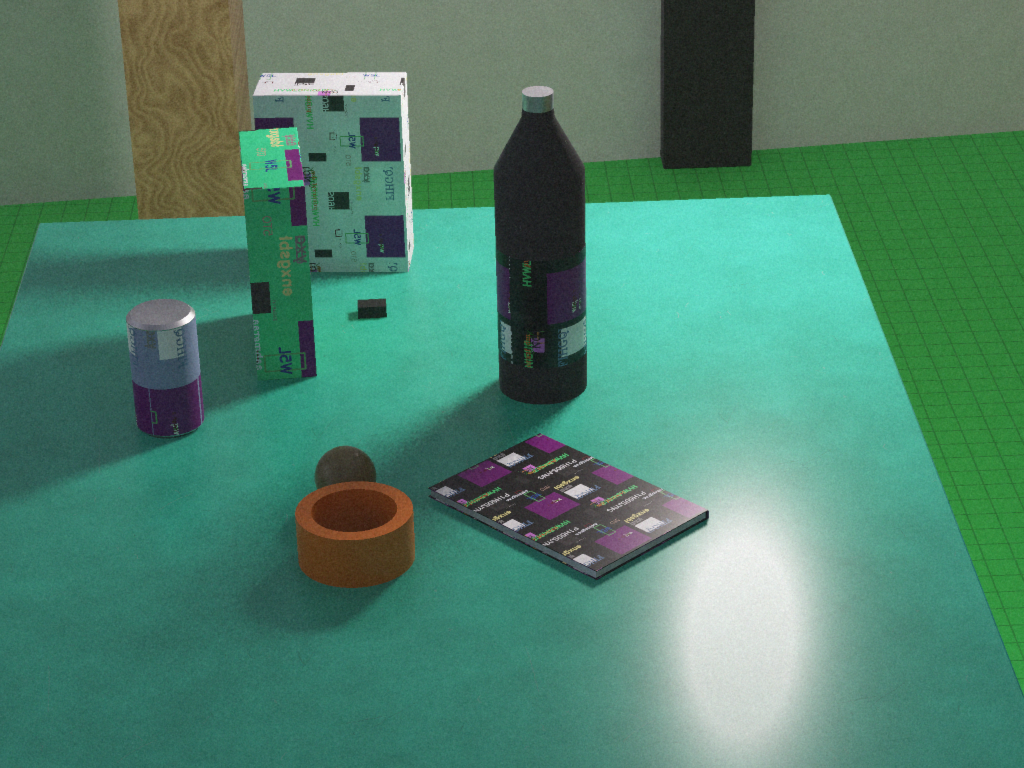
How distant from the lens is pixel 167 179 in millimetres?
4118

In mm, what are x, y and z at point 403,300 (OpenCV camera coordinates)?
(-116, -90, 2741)

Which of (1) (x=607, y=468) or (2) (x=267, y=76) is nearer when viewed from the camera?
(1) (x=607, y=468)

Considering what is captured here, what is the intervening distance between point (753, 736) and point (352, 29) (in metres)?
3.320

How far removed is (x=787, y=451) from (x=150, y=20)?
1885 mm

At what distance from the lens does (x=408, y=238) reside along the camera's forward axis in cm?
280.2

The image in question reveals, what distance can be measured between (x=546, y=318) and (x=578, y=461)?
161 mm

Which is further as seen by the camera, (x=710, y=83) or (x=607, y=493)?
(x=710, y=83)

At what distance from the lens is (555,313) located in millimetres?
2476

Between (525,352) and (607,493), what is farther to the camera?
(525,352)

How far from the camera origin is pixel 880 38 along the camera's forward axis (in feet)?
17.401

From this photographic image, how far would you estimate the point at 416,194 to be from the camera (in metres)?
5.206

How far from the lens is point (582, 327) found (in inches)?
98.75

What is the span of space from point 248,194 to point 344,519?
1.239 feet

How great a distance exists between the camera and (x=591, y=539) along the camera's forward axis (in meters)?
2.267

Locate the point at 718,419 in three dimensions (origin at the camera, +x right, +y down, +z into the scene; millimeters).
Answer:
(201, 34, 2484)

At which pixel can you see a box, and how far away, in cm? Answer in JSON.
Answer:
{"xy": [348, 164], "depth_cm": 275.0}

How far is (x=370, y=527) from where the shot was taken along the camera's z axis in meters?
2.296

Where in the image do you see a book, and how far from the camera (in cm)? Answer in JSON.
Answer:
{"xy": [568, 505], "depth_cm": 232.2}
